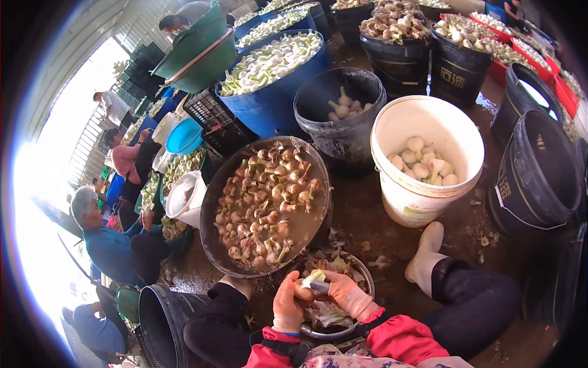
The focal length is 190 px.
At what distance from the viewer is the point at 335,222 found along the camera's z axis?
2.523 feet

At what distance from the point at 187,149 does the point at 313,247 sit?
1119mm

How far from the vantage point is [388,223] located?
69.2 centimetres

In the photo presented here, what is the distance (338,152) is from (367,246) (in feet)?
1.201

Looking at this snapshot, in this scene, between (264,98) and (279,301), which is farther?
(264,98)

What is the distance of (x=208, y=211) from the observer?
0.818 m

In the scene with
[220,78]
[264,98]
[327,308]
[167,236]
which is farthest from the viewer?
[167,236]

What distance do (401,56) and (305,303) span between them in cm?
96.0

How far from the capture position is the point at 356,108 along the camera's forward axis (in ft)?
2.357

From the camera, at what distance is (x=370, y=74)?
559 mm

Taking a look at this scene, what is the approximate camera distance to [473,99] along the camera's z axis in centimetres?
70.1

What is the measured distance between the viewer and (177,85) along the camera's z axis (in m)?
0.746

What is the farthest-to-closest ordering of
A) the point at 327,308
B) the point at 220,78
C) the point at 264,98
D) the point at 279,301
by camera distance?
the point at 220,78
the point at 264,98
the point at 327,308
the point at 279,301

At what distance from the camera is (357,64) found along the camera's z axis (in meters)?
1.173

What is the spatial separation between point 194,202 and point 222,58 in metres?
0.783

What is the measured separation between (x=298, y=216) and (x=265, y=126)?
0.450m

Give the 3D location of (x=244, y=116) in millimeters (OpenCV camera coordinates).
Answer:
(-315, -345, 812)

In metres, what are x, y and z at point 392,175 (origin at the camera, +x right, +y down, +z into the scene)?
(0.183, -0.031, 0.402)

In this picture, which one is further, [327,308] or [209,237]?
[209,237]

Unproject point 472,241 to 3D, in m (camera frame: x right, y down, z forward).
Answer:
(0.641, 0.206, 0.532)

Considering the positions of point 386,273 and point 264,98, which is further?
point 264,98

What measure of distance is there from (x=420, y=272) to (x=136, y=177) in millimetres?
2680

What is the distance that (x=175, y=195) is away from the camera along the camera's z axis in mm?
895
